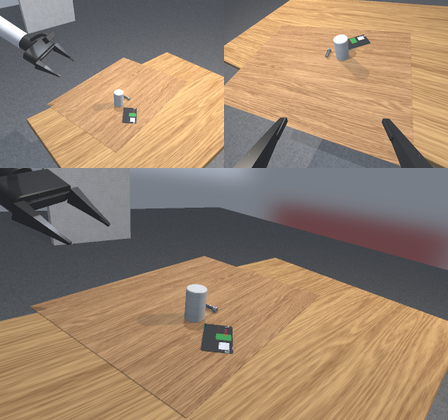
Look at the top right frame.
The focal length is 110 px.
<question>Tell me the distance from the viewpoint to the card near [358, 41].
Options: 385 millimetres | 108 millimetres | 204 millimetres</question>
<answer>385 millimetres</answer>
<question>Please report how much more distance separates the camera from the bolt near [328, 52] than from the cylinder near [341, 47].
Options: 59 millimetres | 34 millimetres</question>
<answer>59 millimetres</answer>
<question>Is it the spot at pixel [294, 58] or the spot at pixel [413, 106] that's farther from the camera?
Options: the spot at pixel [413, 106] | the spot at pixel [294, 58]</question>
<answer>the spot at pixel [294, 58]</answer>
